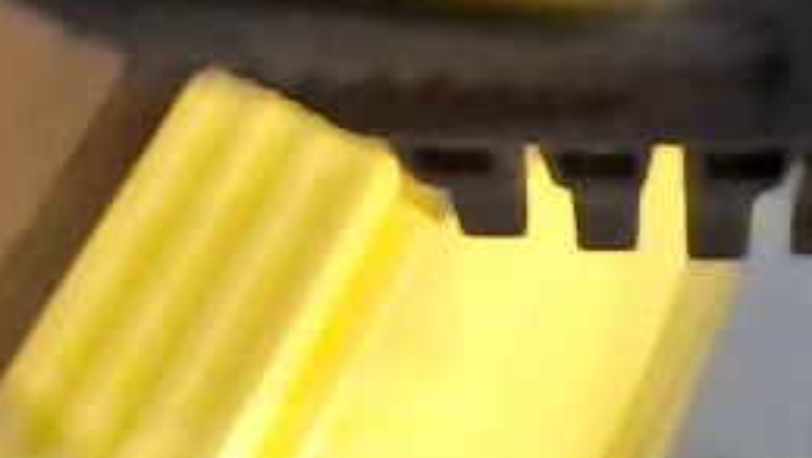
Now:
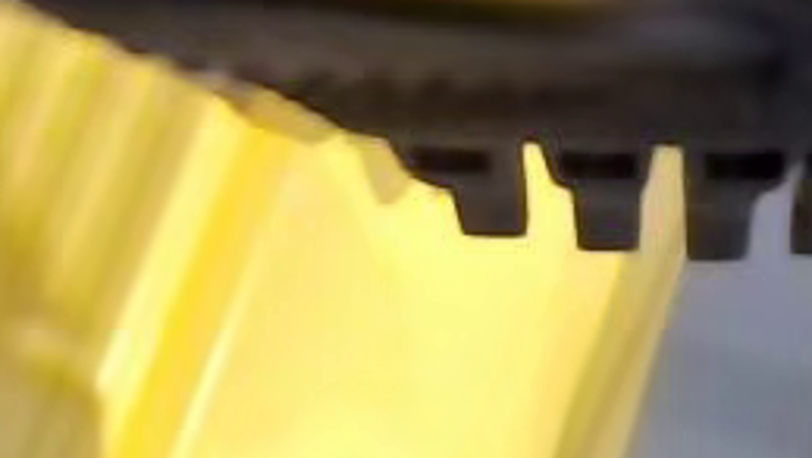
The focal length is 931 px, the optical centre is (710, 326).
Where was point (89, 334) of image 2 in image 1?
[208, 433]
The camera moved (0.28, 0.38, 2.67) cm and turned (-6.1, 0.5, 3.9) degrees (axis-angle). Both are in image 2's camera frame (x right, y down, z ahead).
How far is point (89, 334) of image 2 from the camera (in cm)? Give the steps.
In image 1: (208, 433)
Lens distortion: small
Corrected for the turn = (208, 433) rotated by (6.1, -0.5, -3.9) degrees = (207, 368)
Parallax in x = 207 - 89 = 118 px
Pixels from centre = 207 - 710 = -503 px
Depth = (focal length * move right - pixels from centre * move ahead) / parallax = (931 * 0.28 - (-503) * 2.67) / 118 = (260.68 - (-1343.01)) / 118 = 1603.69 / 118 = 13.6 cm
